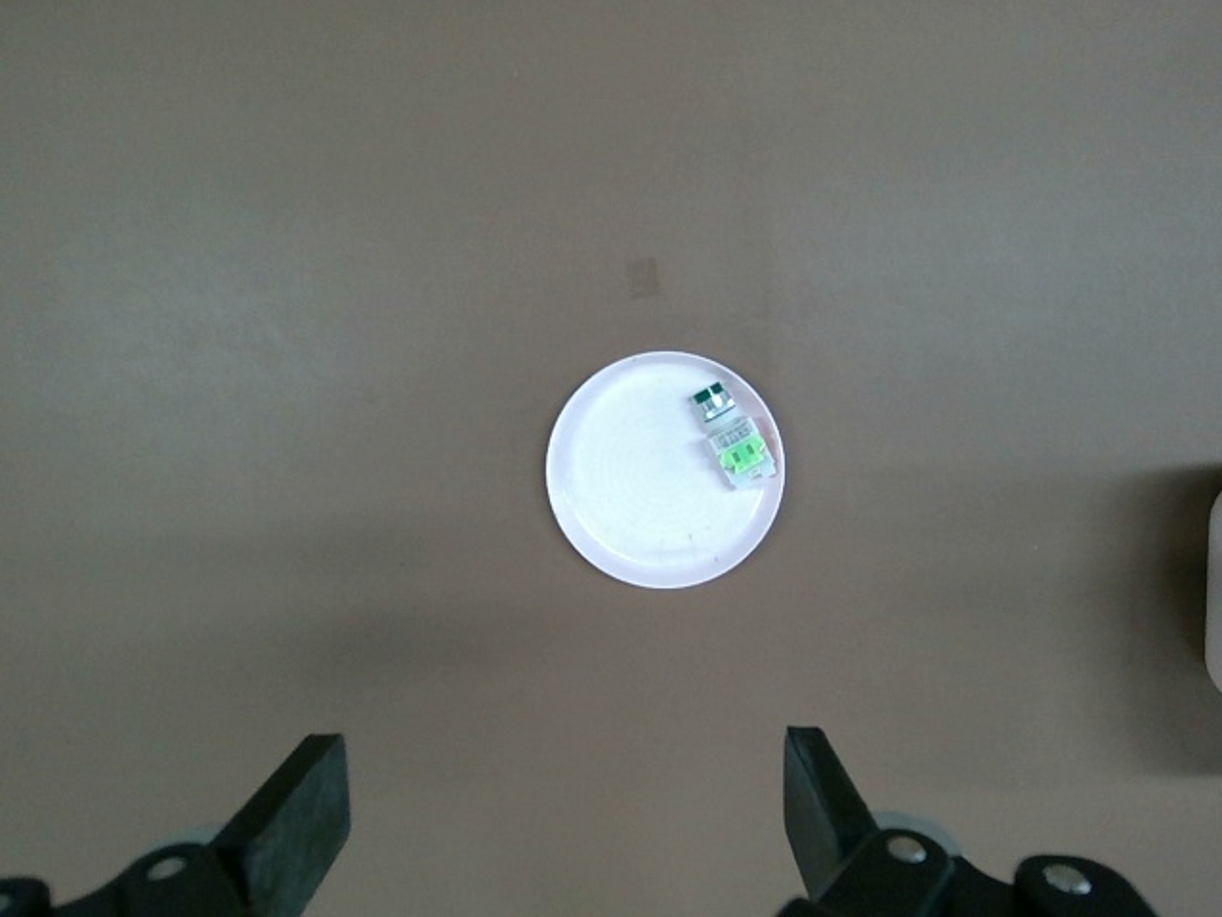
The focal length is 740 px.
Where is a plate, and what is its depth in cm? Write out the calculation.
Location: (646, 507)
Opposite edges: (666, 352), (666, 587)
Size in the image = 587 − 352 = 235 px
True size ≈ 18.4 cm
Depth = focal length × true size ÷ size in the image = 740 × 18.4 ÷ 235 = 57.9 cm
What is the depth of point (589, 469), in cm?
58.7
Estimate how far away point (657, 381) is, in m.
0.577
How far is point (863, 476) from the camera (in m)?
0.583
